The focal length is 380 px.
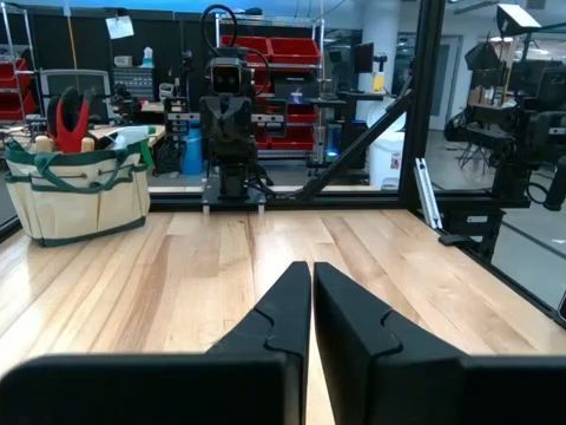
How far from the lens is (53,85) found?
272.6cm

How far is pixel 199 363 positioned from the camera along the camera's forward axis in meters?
0.037

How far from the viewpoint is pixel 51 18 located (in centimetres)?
424.7

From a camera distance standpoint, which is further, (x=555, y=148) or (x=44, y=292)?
(x=555, y=148)

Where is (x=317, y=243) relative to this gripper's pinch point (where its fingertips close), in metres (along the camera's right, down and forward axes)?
(0.047, 0.031, 0.507)

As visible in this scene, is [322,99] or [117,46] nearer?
[322,99]

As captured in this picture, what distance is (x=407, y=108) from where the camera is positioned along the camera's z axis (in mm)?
735

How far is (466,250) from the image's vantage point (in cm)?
61.0

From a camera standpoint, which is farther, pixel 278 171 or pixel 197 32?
pixel 197 32

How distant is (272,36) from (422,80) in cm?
424.6

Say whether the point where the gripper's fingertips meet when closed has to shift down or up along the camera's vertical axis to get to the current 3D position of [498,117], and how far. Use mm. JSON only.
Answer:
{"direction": "up", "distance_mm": 219}

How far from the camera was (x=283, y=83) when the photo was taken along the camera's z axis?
443.1 cm

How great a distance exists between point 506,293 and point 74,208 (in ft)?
1.988

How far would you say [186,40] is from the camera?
4439 millimetres

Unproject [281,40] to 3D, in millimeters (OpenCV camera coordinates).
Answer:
(-22, -1961, 4367)

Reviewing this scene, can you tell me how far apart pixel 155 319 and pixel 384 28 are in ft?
15.439

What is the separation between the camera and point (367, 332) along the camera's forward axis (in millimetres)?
65

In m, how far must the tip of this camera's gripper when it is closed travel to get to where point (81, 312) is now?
0.395

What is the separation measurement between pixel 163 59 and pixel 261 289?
15.233ft

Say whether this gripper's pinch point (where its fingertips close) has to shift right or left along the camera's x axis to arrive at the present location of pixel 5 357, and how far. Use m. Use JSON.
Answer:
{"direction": "left", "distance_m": 0.265}

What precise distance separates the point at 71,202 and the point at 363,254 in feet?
1.446

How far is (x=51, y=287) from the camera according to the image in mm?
464

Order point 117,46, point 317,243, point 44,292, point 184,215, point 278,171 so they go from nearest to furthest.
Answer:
point 44,292 < point 317,243 < point 184,215 < point 278,171 < point 117,46

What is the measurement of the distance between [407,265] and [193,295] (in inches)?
12.02

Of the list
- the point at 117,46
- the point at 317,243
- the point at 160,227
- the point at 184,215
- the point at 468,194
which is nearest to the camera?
the point at 317,243

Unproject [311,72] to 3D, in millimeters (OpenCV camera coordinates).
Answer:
(331, -1607, 4403)

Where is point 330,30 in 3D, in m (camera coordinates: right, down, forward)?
(0.562, -2.149, 4.510)
